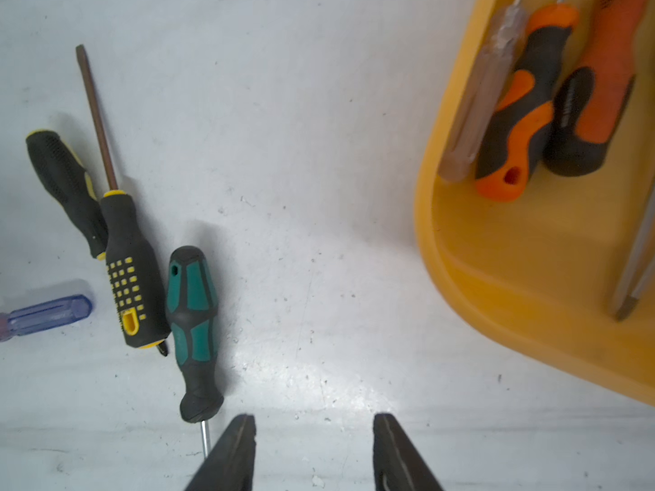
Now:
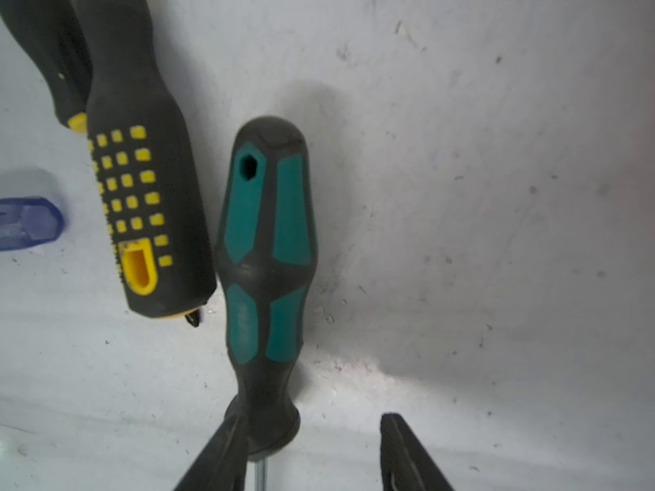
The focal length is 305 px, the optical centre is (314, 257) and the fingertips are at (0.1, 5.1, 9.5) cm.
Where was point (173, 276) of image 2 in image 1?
[146, 323]
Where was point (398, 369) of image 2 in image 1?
[275, 363]
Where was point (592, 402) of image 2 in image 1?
[371, 365]
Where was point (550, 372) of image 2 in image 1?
[347, 351]
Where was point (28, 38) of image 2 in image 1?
[79, 222]
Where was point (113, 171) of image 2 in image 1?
[117, 278]
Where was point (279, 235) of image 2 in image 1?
[190, 297]
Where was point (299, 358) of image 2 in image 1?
[218, 362]
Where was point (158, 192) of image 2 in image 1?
[138, 285]
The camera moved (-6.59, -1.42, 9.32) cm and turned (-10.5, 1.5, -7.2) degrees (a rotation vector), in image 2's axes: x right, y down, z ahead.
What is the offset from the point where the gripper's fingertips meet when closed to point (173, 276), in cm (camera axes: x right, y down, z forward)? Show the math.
Match in image 1: (146, 323)
Lens distortion: small
With the camera's turn undone = (146, 323) rotated by (10.5, -1.5, 7.2) degrees = (135, 245)
Parallax in x = 135 - 173 = -38 px
Pixels from centre = 135 - 314 = -179 px
Depth = (focal length * move right - pixels from centre * move ahead) / parallax = (305 * (-6.59) - (-179) * 9.32) / (-38) = (-2009.95 - (-1668.28)) / (-38) = -341.67 / (-38) = 9.0 cm
Right of the camera = (x - centre x) * depth / focal length = (173 - 314) * 9.0 / 305 = -4.2 cm
Down from the camera = (y - centre y) * depth / focal length = (276 - 257) * 9.0 / 305 = 0.6 cm
Offset = (right, down, depth) - fingertips = (-4.2, 0.6, 9.0) - (0.1, 5.1, 9.5) = (-4.3, -4.5, -0.5) cm
Between the fingers? no
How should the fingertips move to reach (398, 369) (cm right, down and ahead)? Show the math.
Match in image 1: (275, 363)
Lens distortion: small
With the camera's turn undone = (275, 363) rotated by (10.5, -1.5, 7.2) degrees = (260, 298)
Parallax in x = 260 - 398 = -138 px
Pixels from centre = 260 - 314 = -54 px
Depth = (focal length * move right - pixels from centre * move ahead) / parallax = (305 * (-6.59) - (-54) * 9.32) / (-138) = (-2009.95 - (-503.28)) / (-138) = -1506.67 / (-138) = 10.9 cm
Right of the camera ≈ 3.0 cm
Down from the camera ≈ 3.7 cm
Offset = (right, down, depth) - fingertips = (3.0, 3.7, 10.9) - (0.1, 5.1, 9.5) = (2.9, -1.4, 1.4) cm
Between the fingers? no
